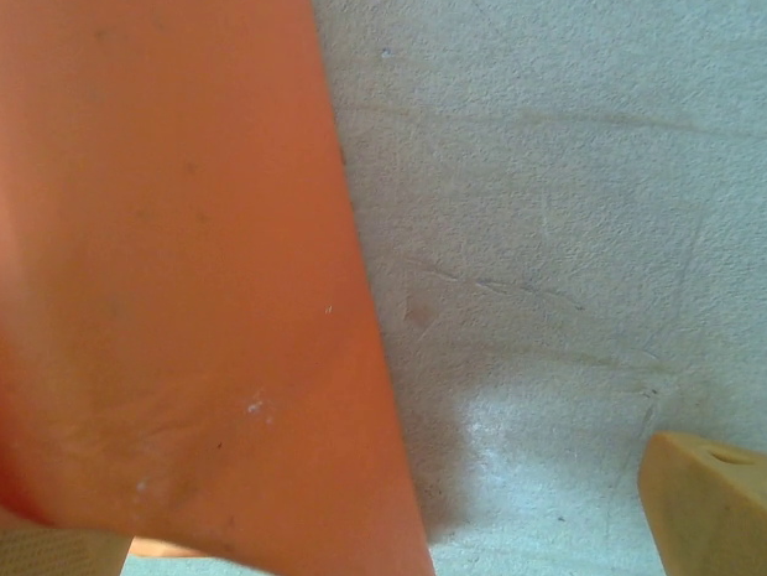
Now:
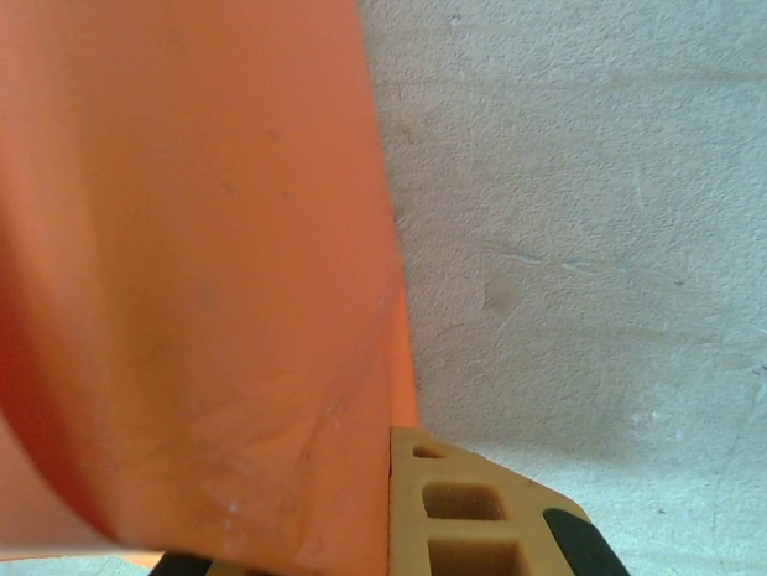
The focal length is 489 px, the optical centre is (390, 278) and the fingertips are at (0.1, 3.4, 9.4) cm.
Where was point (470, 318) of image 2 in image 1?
[393, 328]
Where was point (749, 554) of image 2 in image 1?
[637, 563]
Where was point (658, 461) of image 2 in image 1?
[559, 471]
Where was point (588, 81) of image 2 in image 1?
[501, 116]
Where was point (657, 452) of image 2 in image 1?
[558, 464]
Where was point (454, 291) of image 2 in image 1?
[379, 302]
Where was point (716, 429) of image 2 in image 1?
[611, 445]
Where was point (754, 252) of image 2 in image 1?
[646, 283]
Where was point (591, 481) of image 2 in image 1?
[499, 486]
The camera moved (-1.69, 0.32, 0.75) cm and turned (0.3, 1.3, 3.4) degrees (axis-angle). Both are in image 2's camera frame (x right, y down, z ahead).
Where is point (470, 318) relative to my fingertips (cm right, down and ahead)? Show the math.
Match in image 1: (393, 328)
Lens distortion: small
Without the rotation = (393, 328) rotated by (-0.3, -1.3, -3.4) degrees = (385, 331)
Shift in x = 385 - 470 = -85 px
Pixels from centre = 385 - 390 = -5 px
Depth = (focal length * move right - pixels from centre * move ahead) / shift = (489 * (-1.69) - (-5) * 0.75) / (-85) = (-826.41 - (-3.75)) / (-85) = -822.66 / (-85) = 9.7 cm
Right of the camera = (x - centre x) * depth / focal length = (470 - 390) * 9.7 / 489 = 1.6 cm
Down from the camera = (y - centre y) * depth / focal length = (318 - 278) * 9.7 / 489 = 0.8 cm
From the fingertips = (right, down, depth) - fingertips = (1.6, 0.8, 9.7) - (0.1, 3.4, 9.4) = (1.5, -2.6, 0.3) cm
Is that point where the fingertips would close? no
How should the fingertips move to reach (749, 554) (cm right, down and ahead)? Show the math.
Match in image 1: (637, 563)
Lens distortion: small
Without the rotation = (637, 563) rotated by (-0.3, -1.3, -3.4) degrees = (640, 548)
Shift in x = 640 - 749 = -109 px
Pixels from centre = 640 - 390 = 250 px
Depth = (focal length * move right - pixels from centre * move ahead) / shift = (489 * (-1.69) - 250 * 0.75) / (-109) = (-826.41 - 187.5) / (-109) = -1013.91 / (-109) = 9.3 cm
Right of the camera = (x - centre x) * depth / focal length = (749 - 390) * 9.3 / 489 = 6.8 cm
Down from the camera = (y - centre y) * depth / focal length = (554 - 278) * 9.3 / 489 = 5.2 cm
From the fingertips = (right, down, depth) - fingertips = (6.8, 5.2, 9.3) - (0.1, 3.4, 9.4) = (6.7, 1.8, -0.1) cm
Is that point where the fingertips would close? no
